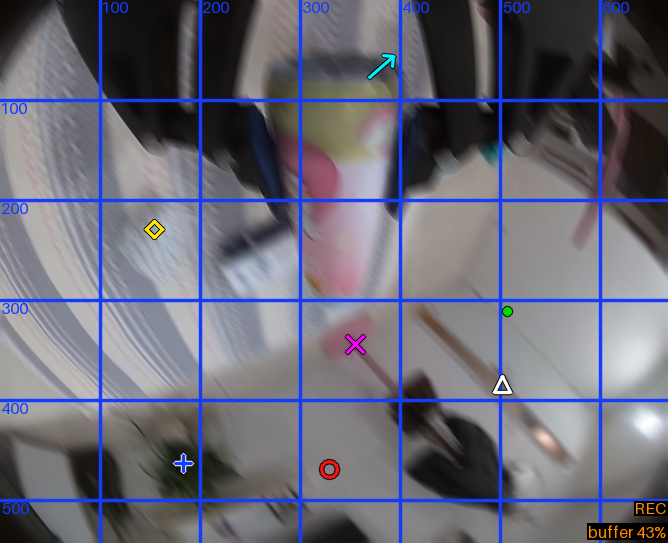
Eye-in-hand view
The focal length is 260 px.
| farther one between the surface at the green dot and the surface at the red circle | surface at the green dot |
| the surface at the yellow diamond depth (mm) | 197 |
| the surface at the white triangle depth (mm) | 1456 |
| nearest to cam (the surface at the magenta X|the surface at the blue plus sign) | surface at the blue plus sign |
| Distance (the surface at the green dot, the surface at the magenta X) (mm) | 1599 |
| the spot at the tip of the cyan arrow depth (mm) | 225 |
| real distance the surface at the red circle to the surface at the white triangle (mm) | 1331 |
